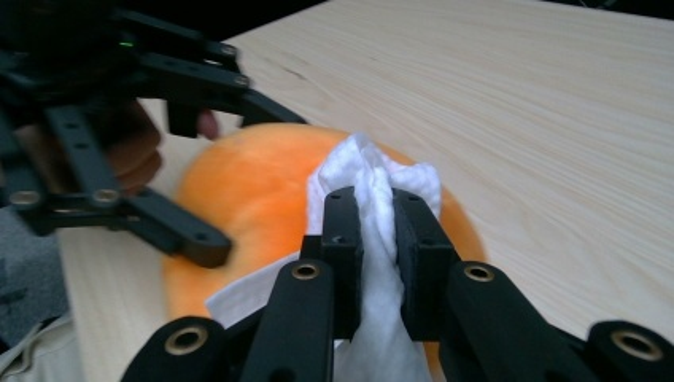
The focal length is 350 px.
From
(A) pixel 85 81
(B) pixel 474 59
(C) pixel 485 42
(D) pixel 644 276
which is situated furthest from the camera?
(C) pixel 485 42

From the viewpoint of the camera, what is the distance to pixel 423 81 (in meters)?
0.35

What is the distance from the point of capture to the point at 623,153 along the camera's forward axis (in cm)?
24.1

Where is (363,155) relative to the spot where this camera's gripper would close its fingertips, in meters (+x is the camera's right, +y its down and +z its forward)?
(0.000, -0.018, 0.001)

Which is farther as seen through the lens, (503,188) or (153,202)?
(503,188)

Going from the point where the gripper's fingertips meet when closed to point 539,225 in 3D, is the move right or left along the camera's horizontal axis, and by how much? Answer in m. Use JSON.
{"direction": "right", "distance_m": 0.114}

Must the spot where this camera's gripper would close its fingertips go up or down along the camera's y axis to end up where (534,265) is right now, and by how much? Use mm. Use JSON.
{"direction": "down", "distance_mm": 34}

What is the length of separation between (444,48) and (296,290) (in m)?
0.40

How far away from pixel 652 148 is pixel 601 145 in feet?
0.10

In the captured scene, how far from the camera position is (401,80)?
1.170ft

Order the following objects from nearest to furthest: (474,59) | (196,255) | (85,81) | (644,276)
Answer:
1. (196,255)
2. (85,81)
3. (644,276)
4. (474,59)

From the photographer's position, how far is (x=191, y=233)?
10.5 centimetres

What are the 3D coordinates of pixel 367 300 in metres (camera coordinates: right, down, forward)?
(0.007, 0.025, 0.080)

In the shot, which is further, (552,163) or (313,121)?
(313,121)

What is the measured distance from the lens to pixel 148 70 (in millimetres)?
162

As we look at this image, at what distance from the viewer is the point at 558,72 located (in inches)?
12.89

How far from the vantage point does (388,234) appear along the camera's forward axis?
3.52 inches

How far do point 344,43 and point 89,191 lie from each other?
38.7 centimetres

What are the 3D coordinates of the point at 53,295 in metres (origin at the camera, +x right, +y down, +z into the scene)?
(-0.897, 0.330, 1.085)

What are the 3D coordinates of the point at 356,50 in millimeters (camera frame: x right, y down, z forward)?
(25, -174, 426)

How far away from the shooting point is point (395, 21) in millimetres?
478

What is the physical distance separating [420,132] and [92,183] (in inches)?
9.13

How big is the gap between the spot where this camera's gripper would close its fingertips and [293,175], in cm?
2.9

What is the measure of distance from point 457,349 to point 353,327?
2.2cm

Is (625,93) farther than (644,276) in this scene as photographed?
Yes

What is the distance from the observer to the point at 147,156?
0.618 ft

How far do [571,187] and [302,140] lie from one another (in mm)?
189
